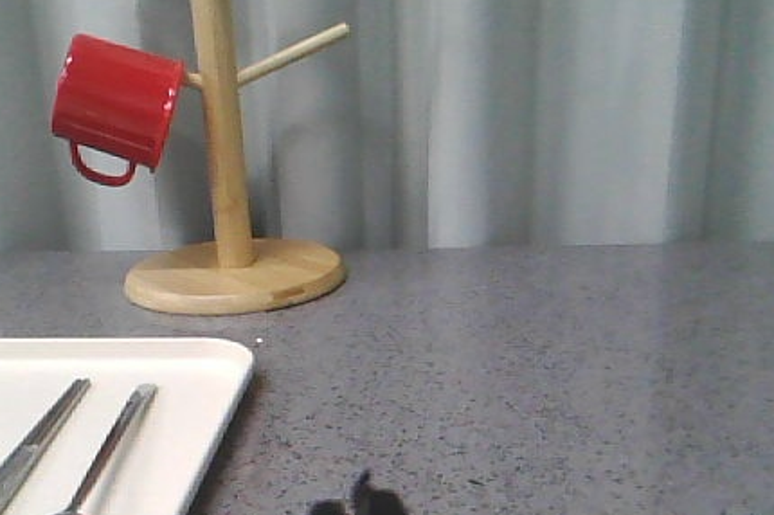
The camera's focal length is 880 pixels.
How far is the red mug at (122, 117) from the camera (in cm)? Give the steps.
Real size ≈ 6.7 cm
Endpoints: (56, 98), (168, 131)
Size in pixels = sqrt((168 - 56)^2 + (131 - 98)^2) = 117 px
Distance from the camera = focal length * real size / size in pixels = 880 * 6.7 / 117 = 50.4 cm
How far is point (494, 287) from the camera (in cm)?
57.9
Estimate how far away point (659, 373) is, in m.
0.44
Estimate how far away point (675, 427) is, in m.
0.38
